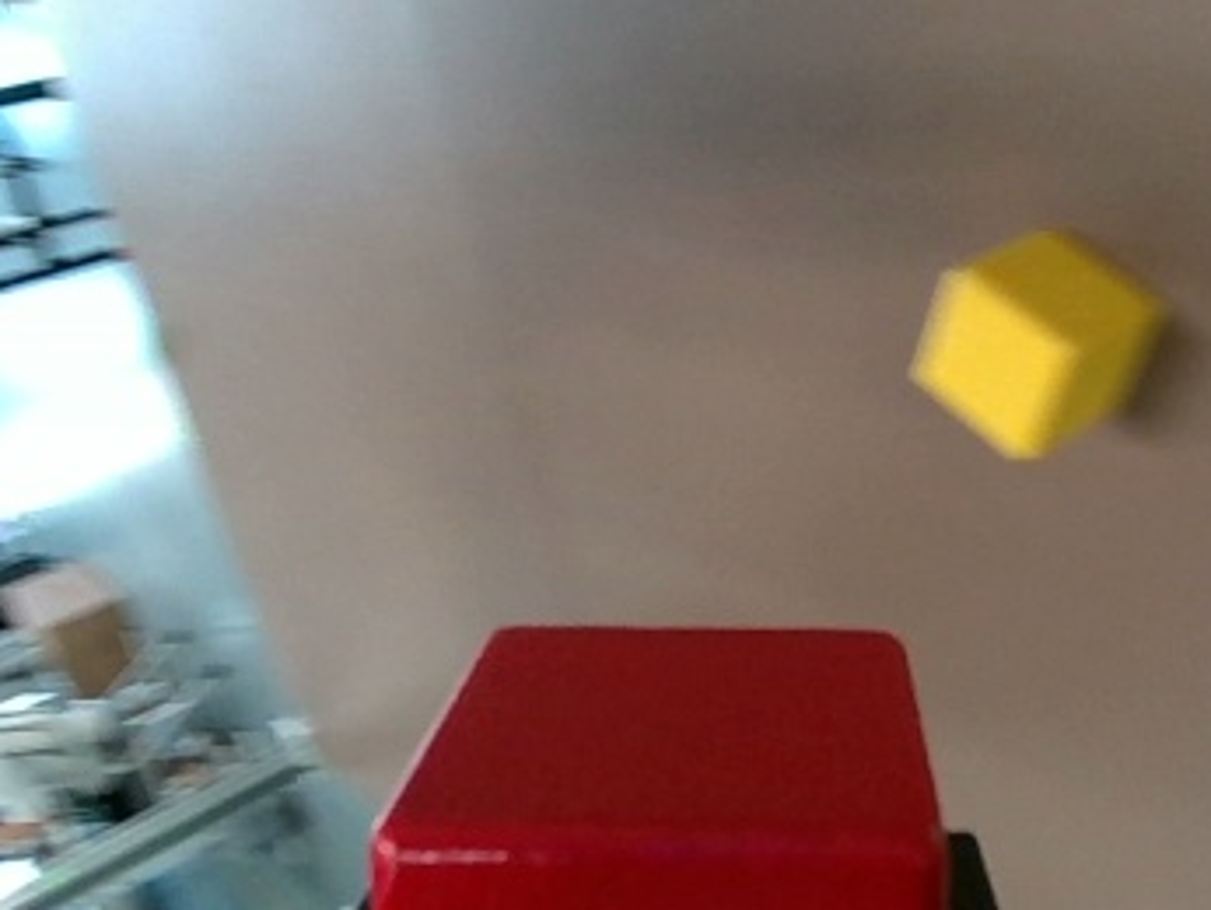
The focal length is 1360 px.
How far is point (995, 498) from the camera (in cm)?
51.5
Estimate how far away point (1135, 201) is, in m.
0.42
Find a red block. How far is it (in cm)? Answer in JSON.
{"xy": [659, 845], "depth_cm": 11.5}
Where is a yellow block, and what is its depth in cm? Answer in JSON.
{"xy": [1041, 334], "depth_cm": 40.1}
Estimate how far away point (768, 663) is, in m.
0.15
